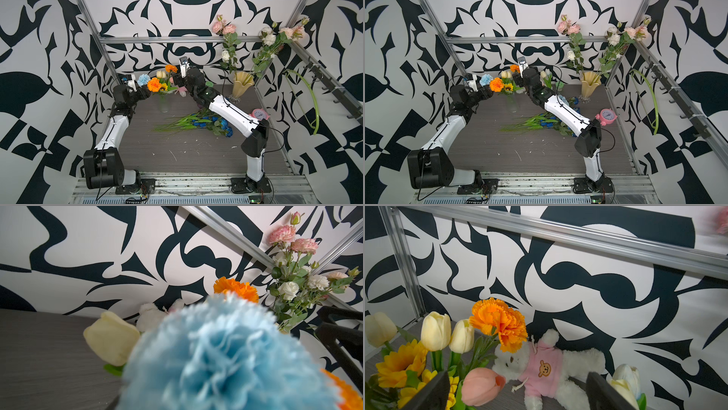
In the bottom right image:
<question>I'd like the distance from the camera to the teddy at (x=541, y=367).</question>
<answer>Roughly 42.3 cm</answer>
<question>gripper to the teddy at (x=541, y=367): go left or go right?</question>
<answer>Right</answer>
